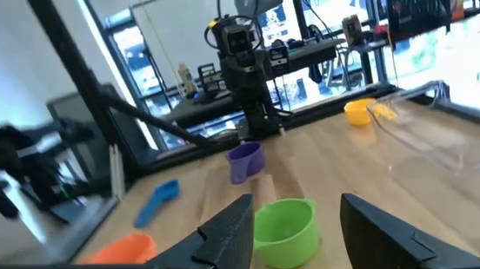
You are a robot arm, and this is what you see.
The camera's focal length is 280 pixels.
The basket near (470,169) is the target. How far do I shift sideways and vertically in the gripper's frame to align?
Right 25.4 cm, down 9.3 cm
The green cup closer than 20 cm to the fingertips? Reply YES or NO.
NO
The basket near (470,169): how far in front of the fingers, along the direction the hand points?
Around 25.1 cm
